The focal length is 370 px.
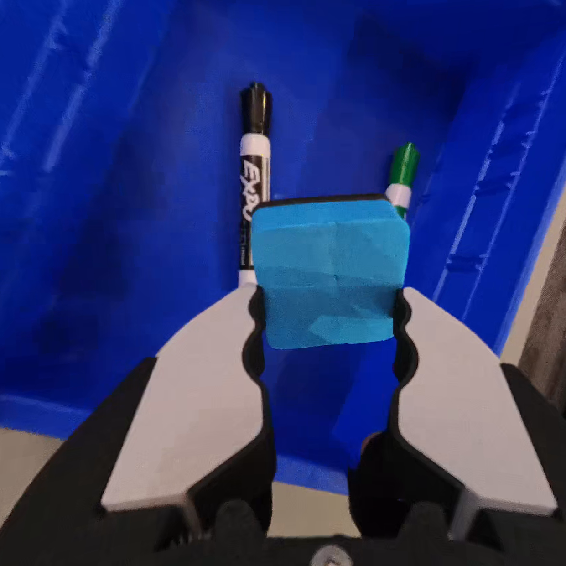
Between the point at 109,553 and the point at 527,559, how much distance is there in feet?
0.20

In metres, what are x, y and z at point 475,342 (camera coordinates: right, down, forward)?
(0.053, 0.017, 0.091)

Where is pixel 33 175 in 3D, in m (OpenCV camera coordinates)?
(-0.092, -0.038, 0.159)

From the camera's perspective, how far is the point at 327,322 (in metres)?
0.13

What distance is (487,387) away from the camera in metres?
0.08

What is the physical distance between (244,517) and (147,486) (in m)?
0.02

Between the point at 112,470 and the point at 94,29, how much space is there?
167 mm

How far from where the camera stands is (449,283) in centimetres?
19.7

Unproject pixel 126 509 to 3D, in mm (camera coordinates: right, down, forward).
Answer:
(-25, 38, 61)

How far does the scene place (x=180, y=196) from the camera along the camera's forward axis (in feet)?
0.74

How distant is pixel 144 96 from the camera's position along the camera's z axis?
22.1 cm

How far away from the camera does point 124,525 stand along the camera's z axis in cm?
5.9

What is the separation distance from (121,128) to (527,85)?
226 mm

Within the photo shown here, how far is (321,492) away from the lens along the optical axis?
9.77 inches

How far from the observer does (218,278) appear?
23.1cm

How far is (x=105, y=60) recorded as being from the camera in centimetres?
17.8
